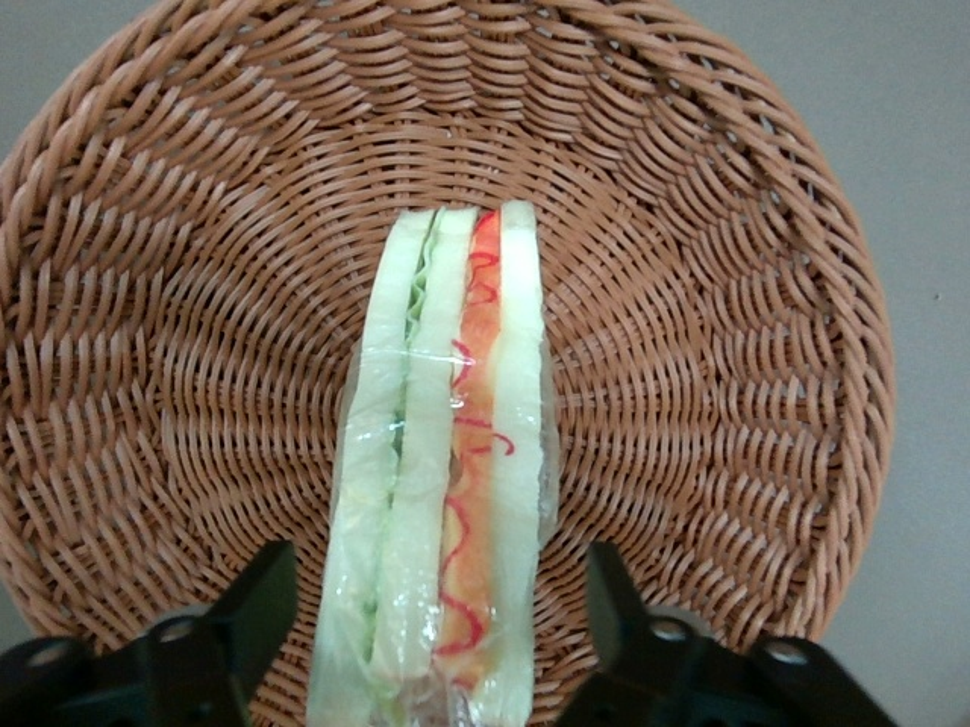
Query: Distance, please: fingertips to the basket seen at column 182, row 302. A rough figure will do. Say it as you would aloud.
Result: Fourteen centimetres
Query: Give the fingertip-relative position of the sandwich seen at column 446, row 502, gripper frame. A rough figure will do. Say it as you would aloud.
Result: Zero centimetres right, then three centimetres up, then two centimetres back
